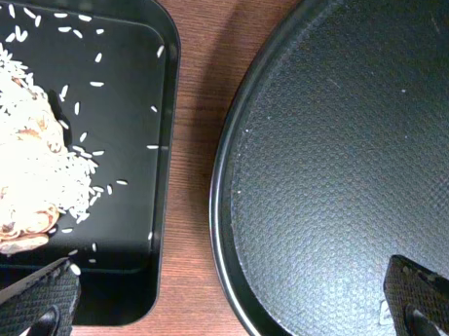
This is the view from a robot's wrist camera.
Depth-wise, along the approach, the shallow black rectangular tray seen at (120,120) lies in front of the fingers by 0.117 metres.
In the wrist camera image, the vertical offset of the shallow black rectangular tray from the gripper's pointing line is 0.010 metres up.
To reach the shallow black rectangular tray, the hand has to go left.
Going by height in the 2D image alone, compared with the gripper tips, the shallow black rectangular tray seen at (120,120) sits higher.
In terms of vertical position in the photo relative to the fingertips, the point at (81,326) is further down.
